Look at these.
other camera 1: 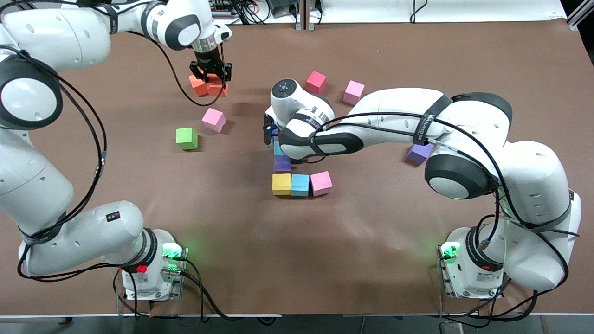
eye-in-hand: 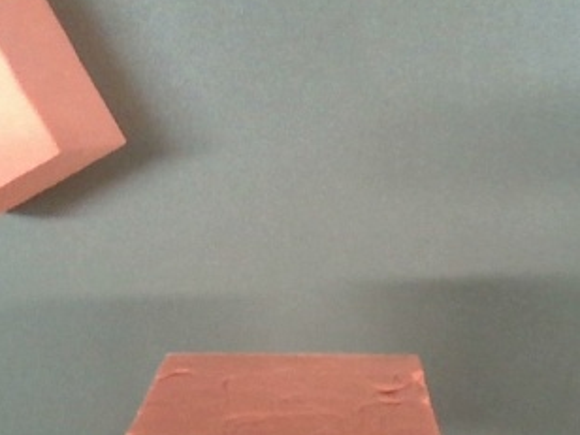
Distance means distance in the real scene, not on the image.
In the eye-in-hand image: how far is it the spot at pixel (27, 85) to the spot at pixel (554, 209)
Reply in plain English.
Best guess: 18.7 cm.
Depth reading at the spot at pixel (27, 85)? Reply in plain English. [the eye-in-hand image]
Close to 22.9 cm.
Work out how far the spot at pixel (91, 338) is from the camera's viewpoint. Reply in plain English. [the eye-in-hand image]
Estimated at 30.0 cm.
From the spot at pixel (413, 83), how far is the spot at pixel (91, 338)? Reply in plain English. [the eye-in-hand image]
They're about 16.2 cm apart.
